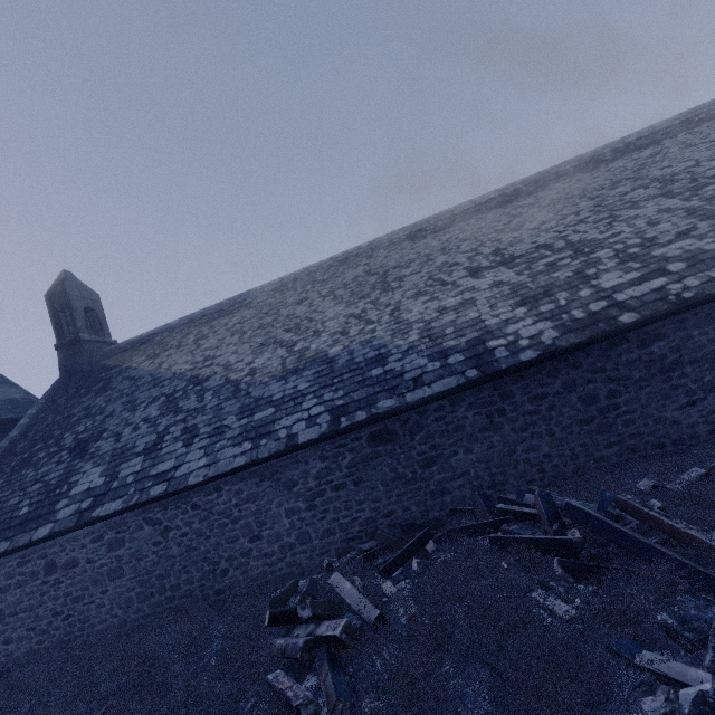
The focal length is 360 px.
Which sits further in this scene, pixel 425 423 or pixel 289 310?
pixel 289 310

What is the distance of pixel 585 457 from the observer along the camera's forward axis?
278 inches

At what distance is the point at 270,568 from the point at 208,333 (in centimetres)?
860

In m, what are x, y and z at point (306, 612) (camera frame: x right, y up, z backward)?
(-0.73, -3.64, -5.10)

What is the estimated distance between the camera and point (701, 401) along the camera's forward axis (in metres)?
6.87

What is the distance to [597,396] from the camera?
23.3 ft

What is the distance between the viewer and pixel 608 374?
7.11 meters

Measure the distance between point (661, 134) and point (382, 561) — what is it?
56.6 feet

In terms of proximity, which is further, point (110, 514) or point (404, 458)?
point (110, 514)

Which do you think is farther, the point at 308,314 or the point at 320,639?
the point at 308,314

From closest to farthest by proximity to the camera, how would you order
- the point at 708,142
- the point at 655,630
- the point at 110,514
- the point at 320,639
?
1. the point at 655,630
2. the point at 320,639
3. the point at 110,514
4. the point at 708,142

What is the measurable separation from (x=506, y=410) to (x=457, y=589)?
352 centimetres

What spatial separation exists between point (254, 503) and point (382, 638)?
13.5ft

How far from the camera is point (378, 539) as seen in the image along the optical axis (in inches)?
281

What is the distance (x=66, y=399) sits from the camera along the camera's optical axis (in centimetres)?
1319

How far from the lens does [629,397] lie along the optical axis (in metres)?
7.03

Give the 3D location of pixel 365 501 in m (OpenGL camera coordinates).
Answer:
(0.18, -3.02, -7.53)

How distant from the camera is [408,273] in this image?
38.1 feet

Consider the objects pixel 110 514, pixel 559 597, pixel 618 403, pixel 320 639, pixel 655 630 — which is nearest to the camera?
pixel 655 630

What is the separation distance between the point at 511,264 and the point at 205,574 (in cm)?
1079

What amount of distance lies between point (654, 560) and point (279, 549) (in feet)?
21.3

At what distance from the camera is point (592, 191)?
11719 millimetres

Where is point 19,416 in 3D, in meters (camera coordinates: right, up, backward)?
(-13.51, -2.34, -14.29)
